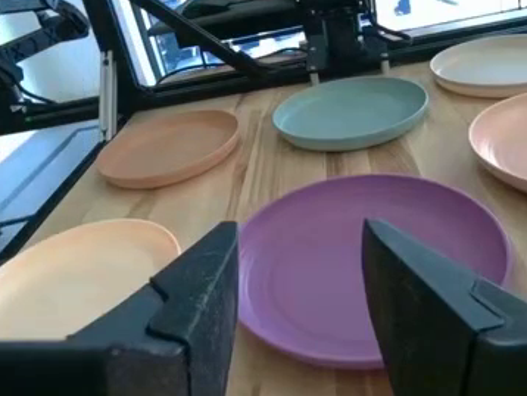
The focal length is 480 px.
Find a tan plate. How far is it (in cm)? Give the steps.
Position in the image: (170, 147)
Edges: (97, 170), (238, 130)
Span in the image = sqrt((238 - 97)^2 + (170 - 130)^2) = 147 px
Real span ≈ 18.7 cm
Depth = focal length * real span / span in the image = 480 * 18.7 / 147 = 61.1 cm
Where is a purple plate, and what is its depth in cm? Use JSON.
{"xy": [301, 306], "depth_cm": 33.5}
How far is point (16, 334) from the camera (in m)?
0.37
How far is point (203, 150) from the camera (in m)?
0.60
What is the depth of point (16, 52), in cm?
84.3
